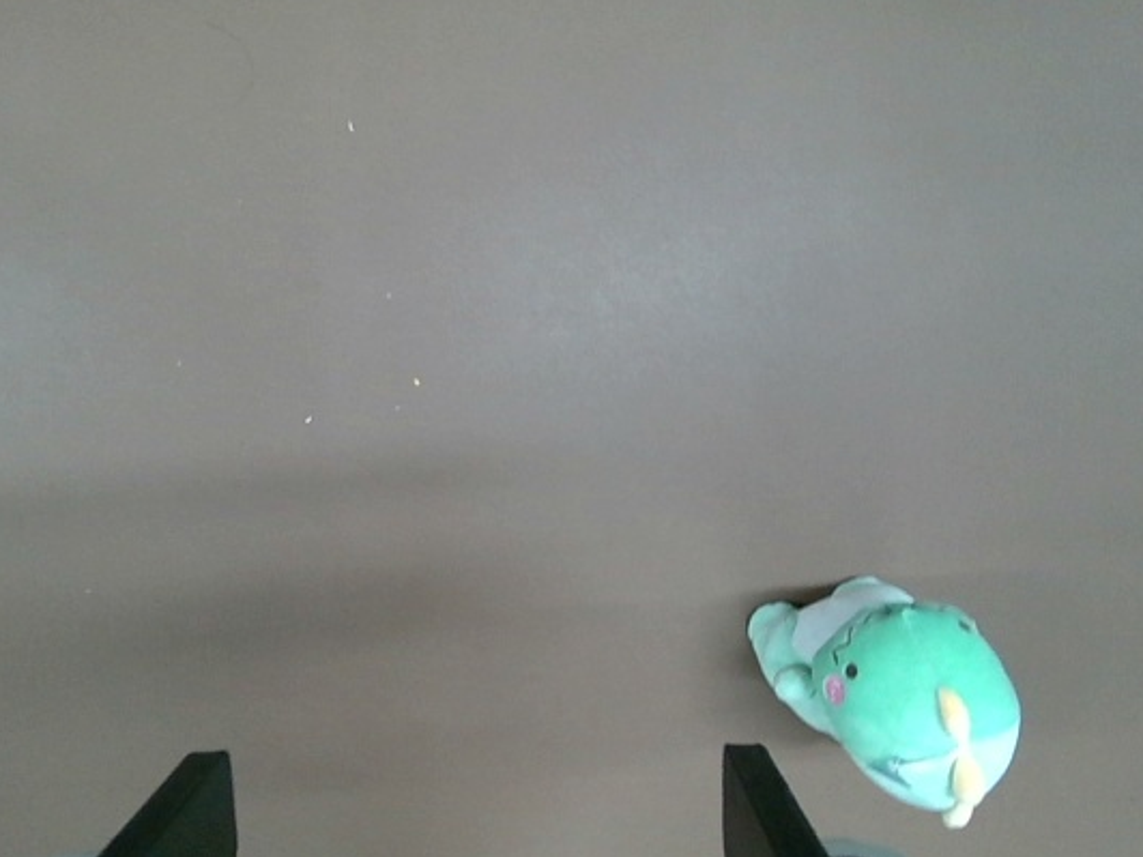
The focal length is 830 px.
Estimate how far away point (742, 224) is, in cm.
57.1
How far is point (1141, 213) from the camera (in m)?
0.573
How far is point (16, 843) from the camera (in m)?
0.624
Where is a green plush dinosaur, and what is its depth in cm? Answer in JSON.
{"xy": [894, 699], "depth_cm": 43.9}
